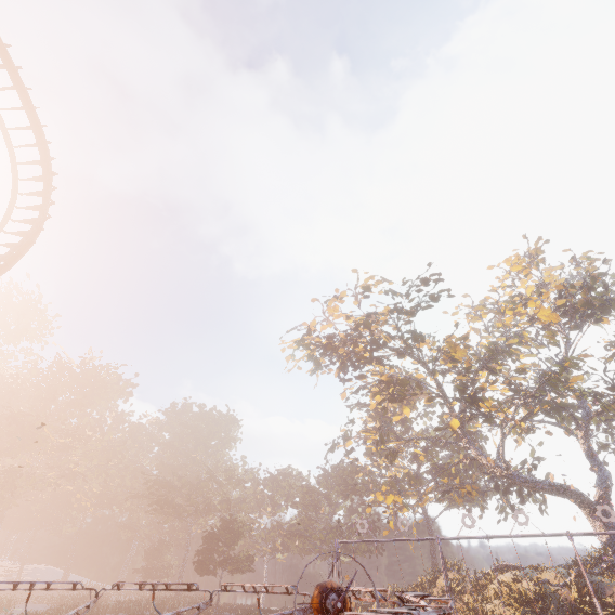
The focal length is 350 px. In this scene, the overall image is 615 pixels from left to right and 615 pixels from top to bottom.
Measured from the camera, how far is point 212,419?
58999 millimetres

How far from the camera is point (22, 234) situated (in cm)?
1695

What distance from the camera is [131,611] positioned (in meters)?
35.4

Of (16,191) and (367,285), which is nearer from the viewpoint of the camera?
(16,191)

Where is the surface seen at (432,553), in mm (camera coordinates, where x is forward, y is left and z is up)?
(48660, -17134, -33942)

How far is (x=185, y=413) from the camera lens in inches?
3041

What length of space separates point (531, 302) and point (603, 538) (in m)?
19.7

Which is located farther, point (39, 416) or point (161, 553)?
point (161, 553)

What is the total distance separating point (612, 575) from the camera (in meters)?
23.2

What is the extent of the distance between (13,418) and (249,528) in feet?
114

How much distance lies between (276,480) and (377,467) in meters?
22.7

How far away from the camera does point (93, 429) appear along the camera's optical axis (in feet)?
247

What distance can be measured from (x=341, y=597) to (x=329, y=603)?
0.28 m

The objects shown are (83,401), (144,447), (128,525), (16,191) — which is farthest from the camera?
(144,447)

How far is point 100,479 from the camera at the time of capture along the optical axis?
5858cm

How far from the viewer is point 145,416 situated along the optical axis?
239ft

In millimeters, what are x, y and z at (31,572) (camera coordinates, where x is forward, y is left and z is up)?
(77064, 62733, -60052)

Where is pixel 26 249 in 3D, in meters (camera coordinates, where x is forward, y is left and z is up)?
(16.72, 13.98, 2.89)

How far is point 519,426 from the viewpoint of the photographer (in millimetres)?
35085

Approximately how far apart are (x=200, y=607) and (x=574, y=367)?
26.7 meters

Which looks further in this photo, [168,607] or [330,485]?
[330,485]

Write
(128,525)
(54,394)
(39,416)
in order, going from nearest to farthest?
(39,416), (54,394), (128,525)

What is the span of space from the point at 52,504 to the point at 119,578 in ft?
61.6
